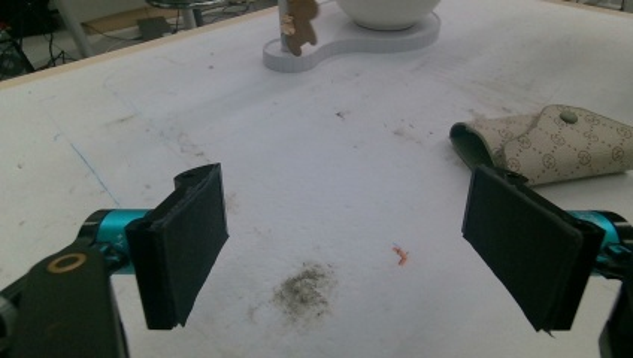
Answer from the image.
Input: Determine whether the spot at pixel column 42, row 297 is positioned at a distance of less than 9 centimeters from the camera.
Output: yes
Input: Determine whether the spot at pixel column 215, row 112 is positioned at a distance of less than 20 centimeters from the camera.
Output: no
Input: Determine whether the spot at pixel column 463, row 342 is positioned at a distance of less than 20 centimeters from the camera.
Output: yes
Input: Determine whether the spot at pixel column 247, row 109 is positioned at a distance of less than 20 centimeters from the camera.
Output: no
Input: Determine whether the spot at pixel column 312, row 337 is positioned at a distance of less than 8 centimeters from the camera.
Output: no
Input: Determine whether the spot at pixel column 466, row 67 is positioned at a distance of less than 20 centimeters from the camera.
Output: no
